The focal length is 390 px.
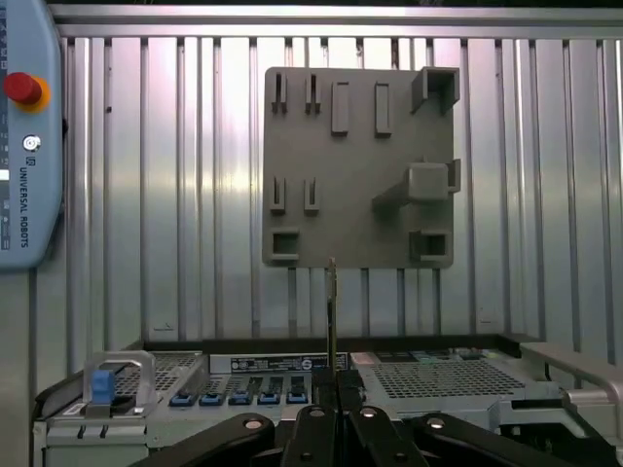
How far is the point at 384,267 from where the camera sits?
418 millimetres

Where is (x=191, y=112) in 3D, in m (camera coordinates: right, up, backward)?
(-0.130, 0.139, -0.422)

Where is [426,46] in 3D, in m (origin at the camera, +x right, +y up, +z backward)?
(0.134, 0.221, -0.438)

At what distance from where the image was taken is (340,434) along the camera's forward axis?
126 mm

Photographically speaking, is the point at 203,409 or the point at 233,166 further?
the point at 233,166

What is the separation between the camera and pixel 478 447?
0.10 meters

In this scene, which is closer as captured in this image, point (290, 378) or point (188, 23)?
point (290, 378)

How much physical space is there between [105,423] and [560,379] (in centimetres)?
34.1

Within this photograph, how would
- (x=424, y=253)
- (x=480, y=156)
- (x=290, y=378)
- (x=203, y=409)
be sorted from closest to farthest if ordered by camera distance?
(x=203, y=409) → (x=290, y=378) → (x=424, y=253) → (x=480, y=156)

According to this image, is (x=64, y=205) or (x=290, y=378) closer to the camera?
(x=290, y=378)

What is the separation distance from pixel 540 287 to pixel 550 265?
0.03 meters

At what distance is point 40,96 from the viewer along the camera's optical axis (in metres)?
0.38

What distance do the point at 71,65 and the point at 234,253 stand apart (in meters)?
0.28

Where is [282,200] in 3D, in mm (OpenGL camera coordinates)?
(-27, 39, -392)

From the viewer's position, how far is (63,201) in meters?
0.41

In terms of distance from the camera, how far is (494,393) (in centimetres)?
28.0

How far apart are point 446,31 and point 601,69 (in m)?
0.19

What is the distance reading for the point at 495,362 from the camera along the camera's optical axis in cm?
35.8

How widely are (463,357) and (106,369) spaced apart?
12.39 inches

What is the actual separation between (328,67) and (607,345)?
0.44 m

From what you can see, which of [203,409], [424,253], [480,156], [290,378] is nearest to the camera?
[203,409]

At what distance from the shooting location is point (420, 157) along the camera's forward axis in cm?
42.0

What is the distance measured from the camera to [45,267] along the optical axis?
410 millimetres
